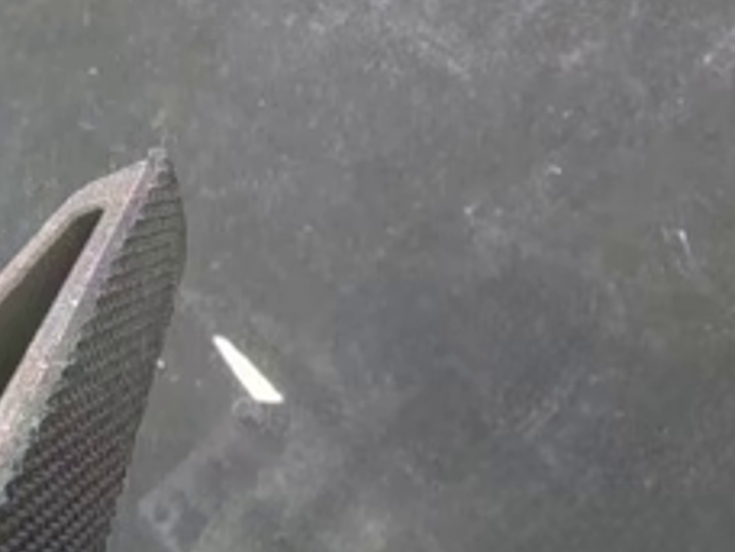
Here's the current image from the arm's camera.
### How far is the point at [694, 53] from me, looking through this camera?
225 millimetres

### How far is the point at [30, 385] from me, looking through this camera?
106 millimetres

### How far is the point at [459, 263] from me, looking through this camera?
238 millimetres

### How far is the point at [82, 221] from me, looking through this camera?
129 millimetres

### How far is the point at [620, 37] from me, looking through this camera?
231 millimetres

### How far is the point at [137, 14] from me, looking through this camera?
277 millimetres

